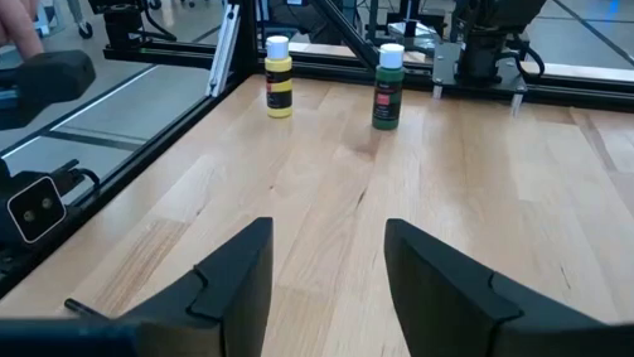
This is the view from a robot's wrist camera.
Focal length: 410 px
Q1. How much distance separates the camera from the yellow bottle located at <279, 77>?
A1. 50.4 centimeters

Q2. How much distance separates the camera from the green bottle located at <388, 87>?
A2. 48.2 centimeters

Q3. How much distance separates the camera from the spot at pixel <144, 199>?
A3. 38.6 centimeters

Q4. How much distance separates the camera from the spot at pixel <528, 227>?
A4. 36.6 centimeters

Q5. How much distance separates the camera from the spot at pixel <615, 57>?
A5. 332.7 centimeters

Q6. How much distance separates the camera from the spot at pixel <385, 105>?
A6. 49.4 centimeters

